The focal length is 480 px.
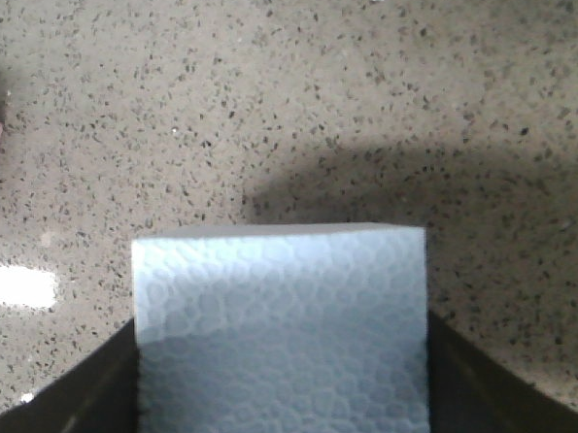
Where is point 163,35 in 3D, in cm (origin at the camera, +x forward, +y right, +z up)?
(18.7, -4.9, 7.1)

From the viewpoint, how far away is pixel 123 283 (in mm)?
197

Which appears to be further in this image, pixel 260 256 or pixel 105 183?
pixel 105 183

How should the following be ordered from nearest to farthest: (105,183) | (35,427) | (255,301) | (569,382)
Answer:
1. (35,427)
2. (255,301)
3. (569,382)
4. (105,183)

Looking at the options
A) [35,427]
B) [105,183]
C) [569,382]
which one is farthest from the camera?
[105,183]

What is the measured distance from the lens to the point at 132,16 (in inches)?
7.50

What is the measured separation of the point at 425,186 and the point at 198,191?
8.5cm

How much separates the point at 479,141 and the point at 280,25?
8.1 cm

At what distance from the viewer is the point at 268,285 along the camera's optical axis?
9.6cm

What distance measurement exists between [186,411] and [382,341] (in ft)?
0.135

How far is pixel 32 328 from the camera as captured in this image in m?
0.211

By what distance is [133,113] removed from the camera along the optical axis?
0.192 metres

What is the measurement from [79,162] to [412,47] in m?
0.140

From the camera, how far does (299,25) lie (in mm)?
172

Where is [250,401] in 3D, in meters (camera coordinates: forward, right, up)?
(0.095, -0.008, -0.036)

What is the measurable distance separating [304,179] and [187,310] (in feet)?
0.292

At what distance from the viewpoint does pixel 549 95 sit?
152mm

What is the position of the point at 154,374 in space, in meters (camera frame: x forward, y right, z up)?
(0.095, -0.026, -0.031)

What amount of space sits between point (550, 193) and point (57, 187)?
188 mm

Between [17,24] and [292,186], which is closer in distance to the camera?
[292,186]

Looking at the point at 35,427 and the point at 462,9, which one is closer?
the point at 35,427

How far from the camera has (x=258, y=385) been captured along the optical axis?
9.6cm

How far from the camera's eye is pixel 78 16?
197 mm
